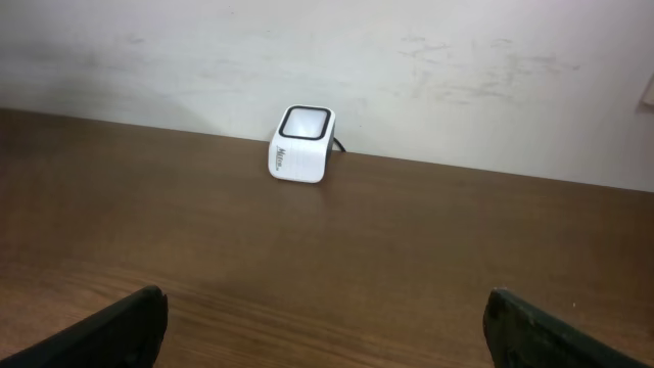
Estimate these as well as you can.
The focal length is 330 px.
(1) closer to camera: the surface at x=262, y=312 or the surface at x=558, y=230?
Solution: the surface at x=262, y=312
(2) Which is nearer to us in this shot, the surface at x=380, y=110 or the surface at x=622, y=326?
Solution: the surface at x=622, y=326
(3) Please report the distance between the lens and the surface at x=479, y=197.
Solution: Around 506 mm.
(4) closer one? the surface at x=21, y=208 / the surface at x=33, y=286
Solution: Should be the surface at x=33, y=286.
